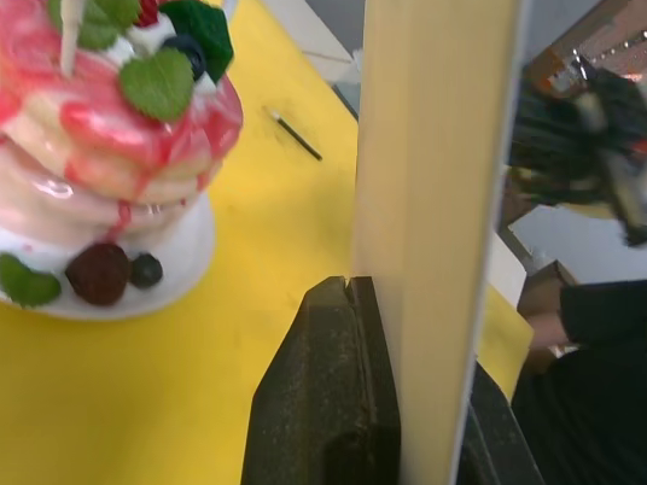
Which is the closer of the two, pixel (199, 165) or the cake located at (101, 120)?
the cake located at (101, 120)
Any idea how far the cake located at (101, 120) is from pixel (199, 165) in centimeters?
about 3.5 centimeters
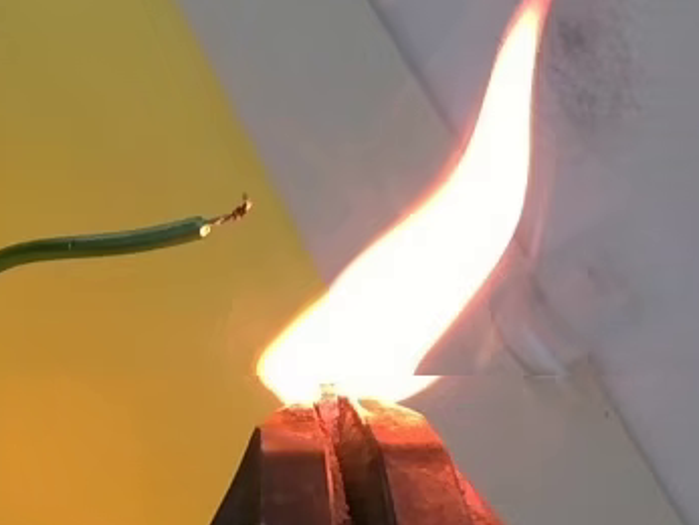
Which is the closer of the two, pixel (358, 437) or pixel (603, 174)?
pixel (358, 437)
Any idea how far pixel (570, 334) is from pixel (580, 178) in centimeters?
about 14.2 centimeters
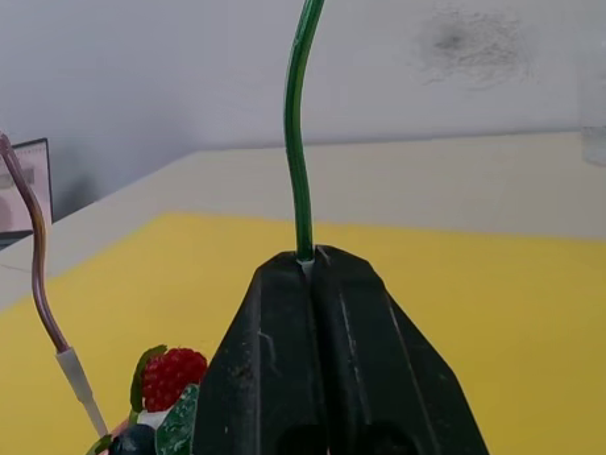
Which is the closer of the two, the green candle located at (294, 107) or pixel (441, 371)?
pixel (441, 371)
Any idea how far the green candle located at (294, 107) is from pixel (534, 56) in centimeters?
about 52.5 centimeters
